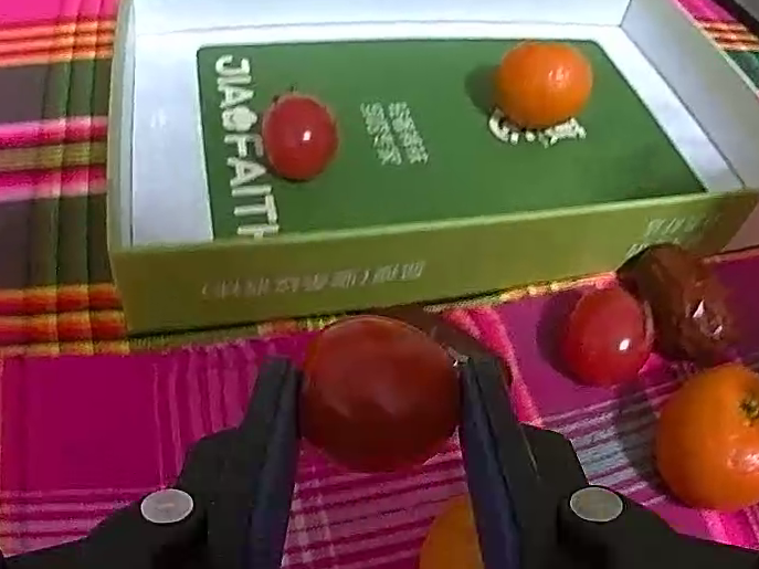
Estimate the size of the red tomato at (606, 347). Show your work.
Real size ≈ 2.8 cm
Edge pixels: (606, 287), (606, 385)
Size in the image = 385 − 287 = 98 px
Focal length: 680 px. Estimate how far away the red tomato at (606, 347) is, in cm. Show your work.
Depth = focal length × real size ÷ size in the image = 680 × 2.8 ÷ 98 = 19.4 cm
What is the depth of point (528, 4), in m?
0.308
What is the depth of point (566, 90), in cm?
24.2
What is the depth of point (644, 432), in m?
0.179
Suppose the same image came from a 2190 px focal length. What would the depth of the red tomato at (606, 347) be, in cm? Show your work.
Depth = focal length × real size ÷ size in the image = 2190 × 2.8 ÷ 98 = 62.6 cm
